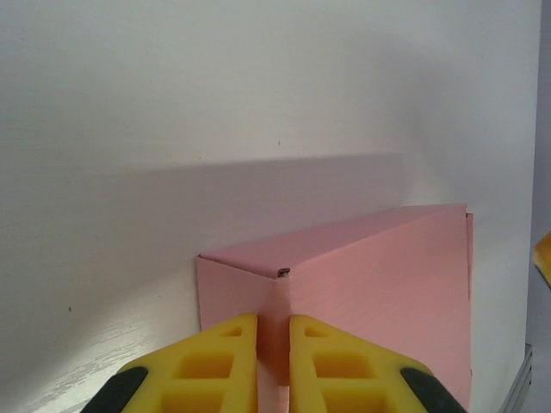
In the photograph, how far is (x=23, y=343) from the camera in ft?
0.278

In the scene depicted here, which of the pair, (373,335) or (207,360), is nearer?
(207,360)

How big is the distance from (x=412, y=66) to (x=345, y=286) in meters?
0.190

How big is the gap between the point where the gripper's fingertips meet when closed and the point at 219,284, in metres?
0.025

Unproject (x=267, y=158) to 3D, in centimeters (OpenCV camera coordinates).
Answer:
(-0.2, -2.0, 14.0)

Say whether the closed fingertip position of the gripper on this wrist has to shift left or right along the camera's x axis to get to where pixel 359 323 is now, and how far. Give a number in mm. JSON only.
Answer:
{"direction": "right", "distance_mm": 28}

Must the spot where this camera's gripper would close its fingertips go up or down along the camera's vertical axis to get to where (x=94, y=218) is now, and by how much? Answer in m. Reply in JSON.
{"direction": "up", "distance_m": 0.031}

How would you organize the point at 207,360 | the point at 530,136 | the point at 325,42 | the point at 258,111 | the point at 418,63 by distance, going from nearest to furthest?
the point at 207,360, the point at 258,111, the point at 325,42, the point at 418,63, the point at 530,136

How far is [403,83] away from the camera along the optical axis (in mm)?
224

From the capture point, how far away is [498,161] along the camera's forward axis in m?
0.410

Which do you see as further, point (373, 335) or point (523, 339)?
point (523, 339)

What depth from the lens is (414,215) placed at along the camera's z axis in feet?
0.540

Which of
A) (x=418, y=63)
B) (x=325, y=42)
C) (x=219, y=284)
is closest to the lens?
(x=219, y=284)

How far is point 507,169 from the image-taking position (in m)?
0.445

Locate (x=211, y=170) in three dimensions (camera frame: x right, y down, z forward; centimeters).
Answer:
(-2.2, -1.3, 12.2)

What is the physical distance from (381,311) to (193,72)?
4.28 inches

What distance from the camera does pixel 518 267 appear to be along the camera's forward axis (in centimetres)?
53.6

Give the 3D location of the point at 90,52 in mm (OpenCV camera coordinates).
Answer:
(-50, -42, 92)

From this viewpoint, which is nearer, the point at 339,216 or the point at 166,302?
the point at 166,302

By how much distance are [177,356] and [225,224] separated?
0.064 metres

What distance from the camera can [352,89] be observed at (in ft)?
0.596

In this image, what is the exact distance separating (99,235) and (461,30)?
13.24 inches

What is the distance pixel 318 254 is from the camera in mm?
101

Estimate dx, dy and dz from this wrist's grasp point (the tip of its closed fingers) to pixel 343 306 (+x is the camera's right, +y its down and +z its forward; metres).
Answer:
(0.021, -0.003, 0.014)

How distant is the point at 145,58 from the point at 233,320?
8.1cm

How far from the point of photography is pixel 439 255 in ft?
0.535

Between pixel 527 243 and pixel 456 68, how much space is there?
0.438 meters
